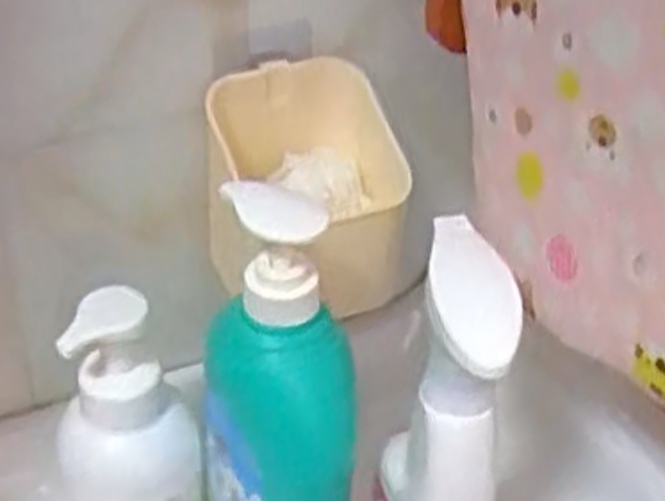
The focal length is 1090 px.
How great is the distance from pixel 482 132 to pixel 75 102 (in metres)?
0.224

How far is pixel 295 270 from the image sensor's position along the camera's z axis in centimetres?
50.0

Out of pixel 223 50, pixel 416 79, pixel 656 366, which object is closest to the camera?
pixel 656 366

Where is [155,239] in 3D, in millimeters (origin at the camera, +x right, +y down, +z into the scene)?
(-108, -7, 662)

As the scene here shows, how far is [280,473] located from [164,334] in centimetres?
16.3

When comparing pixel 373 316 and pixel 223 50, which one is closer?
pixel 223 50

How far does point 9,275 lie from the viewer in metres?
0.642

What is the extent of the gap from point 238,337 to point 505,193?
0.475ft

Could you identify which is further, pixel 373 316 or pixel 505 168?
pixel 373 316

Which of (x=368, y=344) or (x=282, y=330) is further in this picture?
(x=368, y=344)

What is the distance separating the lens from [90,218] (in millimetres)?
645

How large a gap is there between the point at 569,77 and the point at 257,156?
217 mm

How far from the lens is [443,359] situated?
485mm

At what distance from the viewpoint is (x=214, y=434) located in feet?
1.837

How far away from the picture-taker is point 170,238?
2.174 ft

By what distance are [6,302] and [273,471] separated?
203 millimetres

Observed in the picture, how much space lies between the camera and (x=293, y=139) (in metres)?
0.627

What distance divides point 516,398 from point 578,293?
0.679 feet

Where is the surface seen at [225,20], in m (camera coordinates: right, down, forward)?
(-0.057, -0.121, 0.579)

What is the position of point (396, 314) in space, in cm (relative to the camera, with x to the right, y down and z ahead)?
(4.6, 4.6, 77.7)

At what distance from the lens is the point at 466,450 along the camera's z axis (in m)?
0.506

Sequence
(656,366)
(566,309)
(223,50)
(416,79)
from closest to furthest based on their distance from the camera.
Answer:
(656,366), (566,309), (223,50), (416,79)

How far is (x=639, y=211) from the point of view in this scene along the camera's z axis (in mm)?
439
